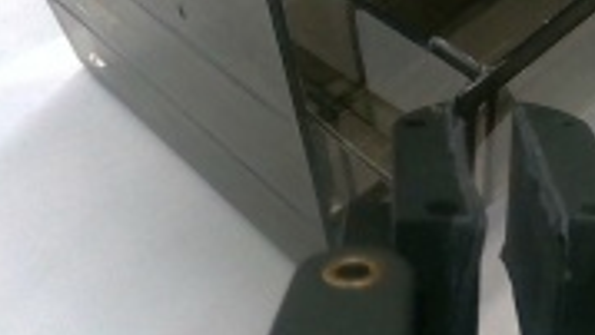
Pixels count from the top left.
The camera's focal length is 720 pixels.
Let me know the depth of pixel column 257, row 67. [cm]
12.5 centimetres

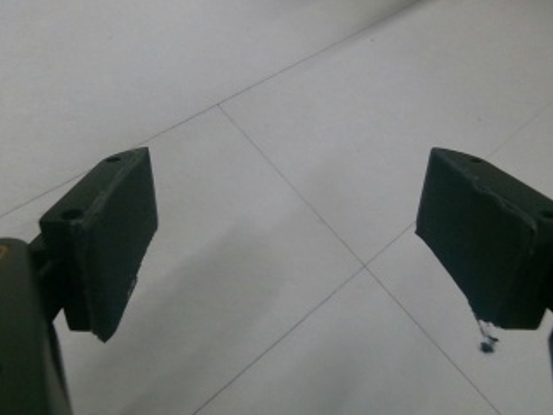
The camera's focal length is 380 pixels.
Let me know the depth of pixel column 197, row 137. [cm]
15.6 centimetres

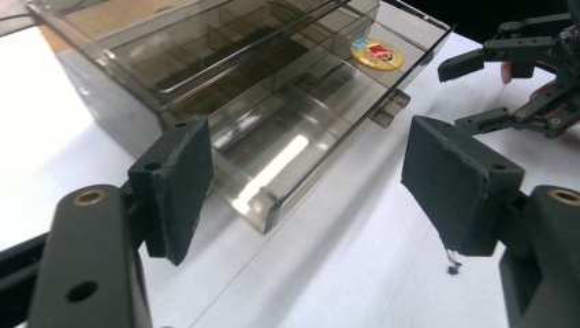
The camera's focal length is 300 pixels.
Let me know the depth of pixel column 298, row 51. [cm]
21.4 centimetres

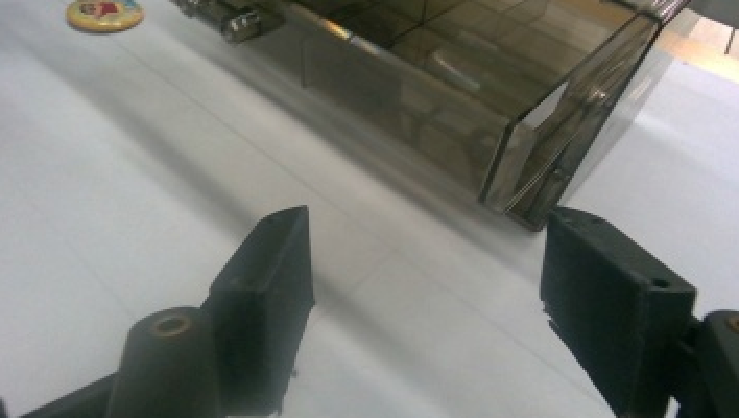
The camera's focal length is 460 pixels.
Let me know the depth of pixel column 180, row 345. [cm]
6.1 centimetres

